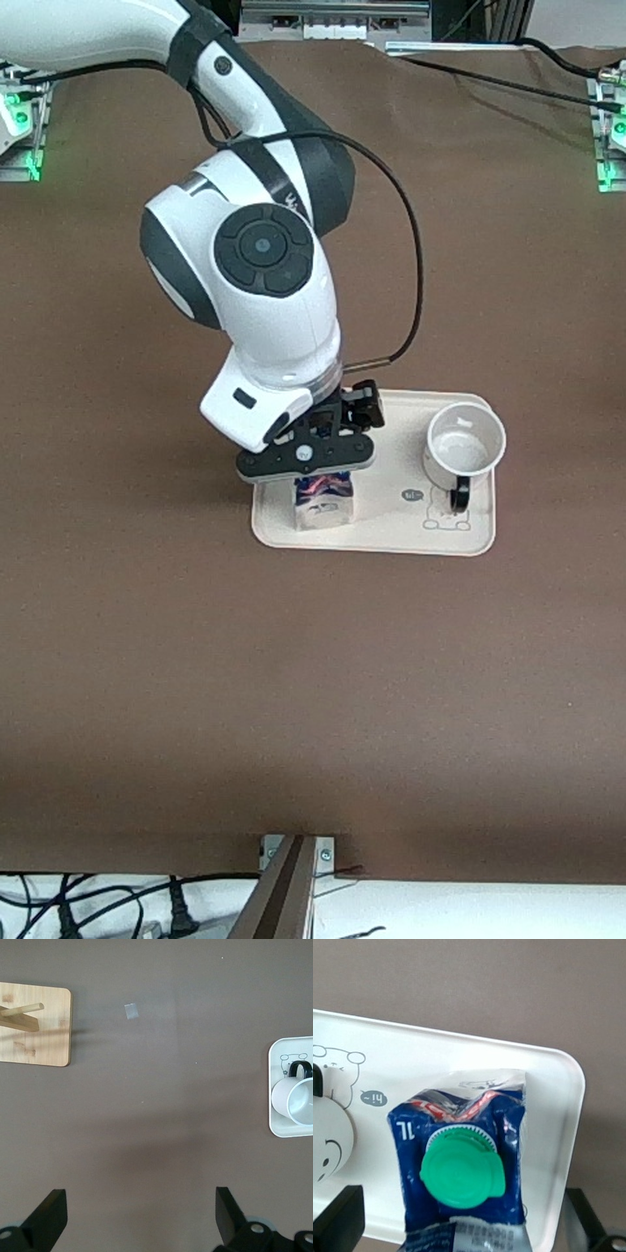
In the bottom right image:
how do i move the hand so it points straight at the milk located at (461, 1176), left/right and up/down
Roughly is fine.
left by 1 millimeter, up by 21 millimeters

